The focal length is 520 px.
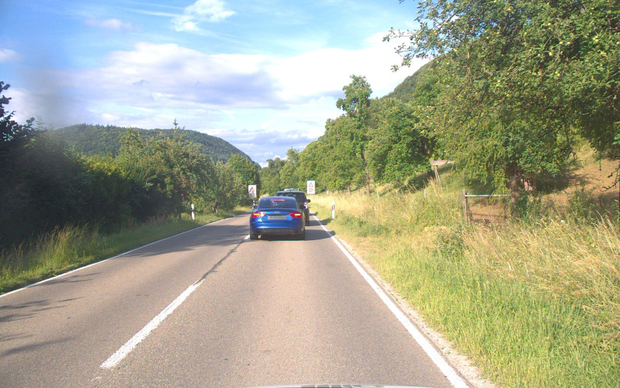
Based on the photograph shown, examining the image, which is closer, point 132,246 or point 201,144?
point 132,246

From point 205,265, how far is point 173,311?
4.29 meters

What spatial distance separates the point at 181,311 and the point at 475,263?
460 cm

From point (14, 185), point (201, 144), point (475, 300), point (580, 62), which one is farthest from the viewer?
point (201, 144)

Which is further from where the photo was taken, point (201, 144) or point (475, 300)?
point (201, 144)

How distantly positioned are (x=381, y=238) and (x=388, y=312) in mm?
9942

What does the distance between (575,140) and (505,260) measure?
2.91 metres

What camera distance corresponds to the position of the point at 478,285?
735cm

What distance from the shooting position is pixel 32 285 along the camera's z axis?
30.4 ft

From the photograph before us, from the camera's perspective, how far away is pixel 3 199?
13858 mm

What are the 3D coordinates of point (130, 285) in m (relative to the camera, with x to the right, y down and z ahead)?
(-3.11, 1.52, 8.78)

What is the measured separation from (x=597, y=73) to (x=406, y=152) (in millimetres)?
30102

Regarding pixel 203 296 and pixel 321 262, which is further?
pixel 321 262

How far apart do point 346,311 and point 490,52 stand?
13.9 feet

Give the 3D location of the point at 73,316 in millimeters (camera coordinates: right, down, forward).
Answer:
(-3028, 1495, 6525)

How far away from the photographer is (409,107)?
39619 millimetres

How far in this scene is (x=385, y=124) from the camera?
3999 cm

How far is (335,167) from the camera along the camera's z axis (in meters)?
54.9

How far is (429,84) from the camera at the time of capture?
36.9 metres

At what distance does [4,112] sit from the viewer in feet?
43.4

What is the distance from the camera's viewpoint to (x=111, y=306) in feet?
23.6

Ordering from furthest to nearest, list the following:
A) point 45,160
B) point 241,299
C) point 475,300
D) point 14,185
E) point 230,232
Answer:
point 230,232 → point 45,160 → point 14,185 → point 241,299 → point 475,300

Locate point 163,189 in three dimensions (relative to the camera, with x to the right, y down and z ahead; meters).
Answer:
(-9.45, -0.09, 32.45)
